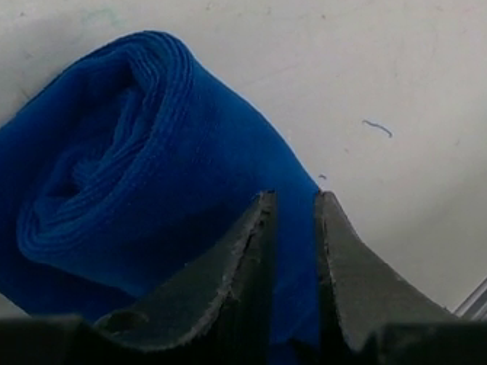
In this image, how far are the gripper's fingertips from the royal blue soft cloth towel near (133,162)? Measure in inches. About 1.7 in.
